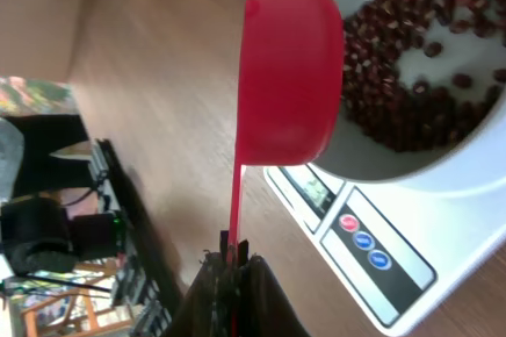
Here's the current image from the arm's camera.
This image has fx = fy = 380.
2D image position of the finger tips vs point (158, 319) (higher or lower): higher
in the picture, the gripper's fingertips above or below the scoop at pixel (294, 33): below
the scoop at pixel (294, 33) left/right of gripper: right
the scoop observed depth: 9.8 centimetres
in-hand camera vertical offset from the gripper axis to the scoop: up 5.5 centimetres
